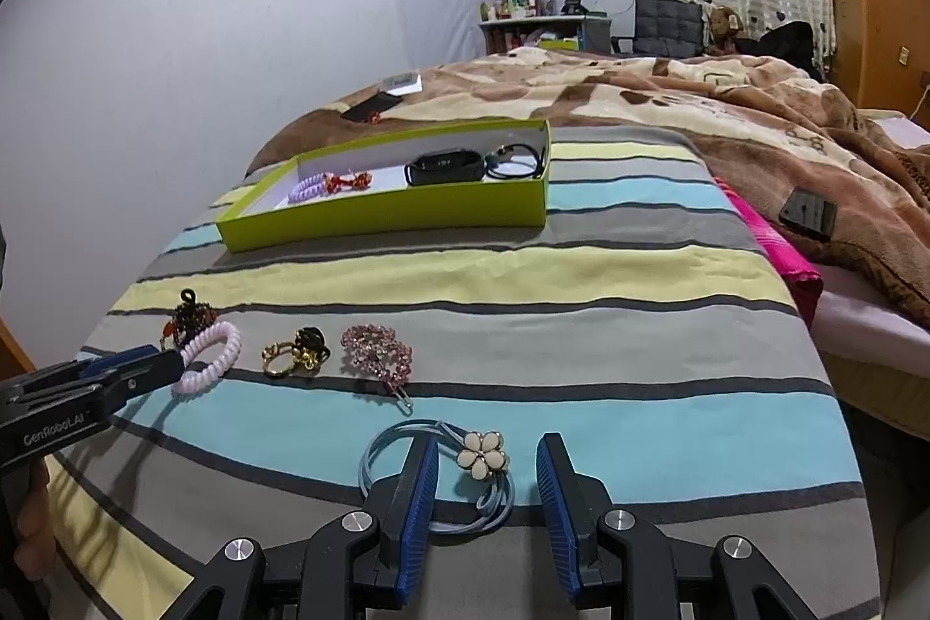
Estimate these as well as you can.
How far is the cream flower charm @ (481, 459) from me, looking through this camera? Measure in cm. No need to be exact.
About 13 centimeters.
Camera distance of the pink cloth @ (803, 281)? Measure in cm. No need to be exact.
About 31 centimeters.
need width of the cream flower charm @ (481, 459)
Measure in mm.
About 17 millimeters.
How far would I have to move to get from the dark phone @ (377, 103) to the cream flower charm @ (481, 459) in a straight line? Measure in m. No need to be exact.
About 1.01 meters.
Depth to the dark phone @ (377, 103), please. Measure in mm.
About 848 millimeters.
